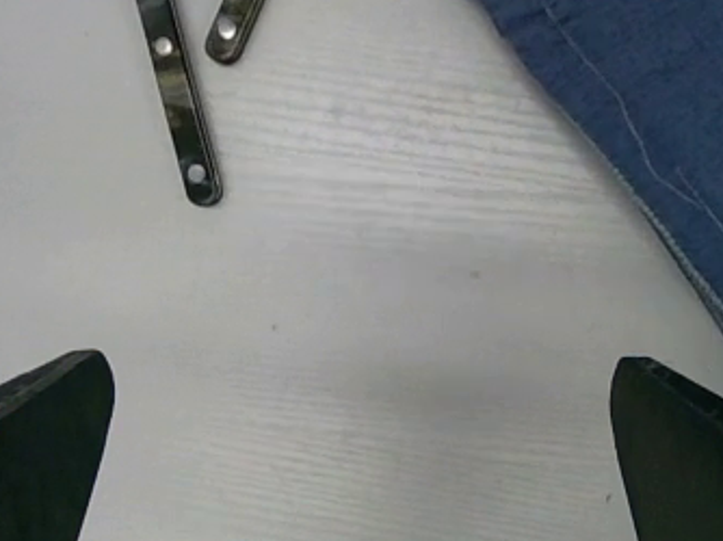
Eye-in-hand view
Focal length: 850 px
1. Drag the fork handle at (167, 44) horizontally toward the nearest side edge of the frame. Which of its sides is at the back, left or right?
Right.
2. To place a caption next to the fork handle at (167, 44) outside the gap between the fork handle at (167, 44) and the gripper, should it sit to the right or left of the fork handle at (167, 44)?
Left.
